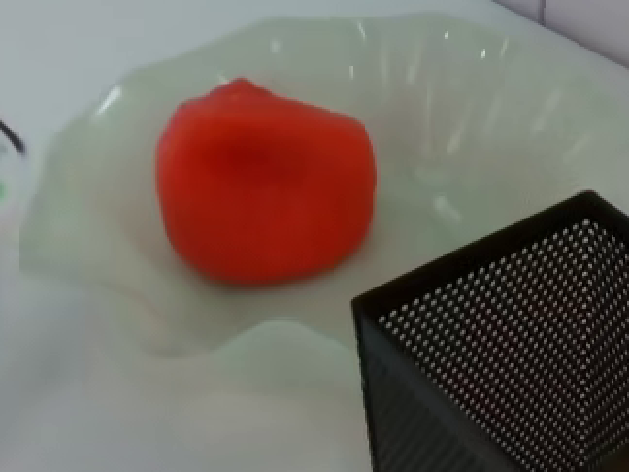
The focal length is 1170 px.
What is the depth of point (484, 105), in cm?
49.4
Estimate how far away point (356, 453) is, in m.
0.378
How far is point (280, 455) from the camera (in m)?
0.380
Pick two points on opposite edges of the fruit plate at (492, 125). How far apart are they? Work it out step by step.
Real size ≈ 21.7 cm
Edges: (35, 198), (627, 162)
Apparent size = √((627 − 35)² + (198 − 162)²) = 593 px
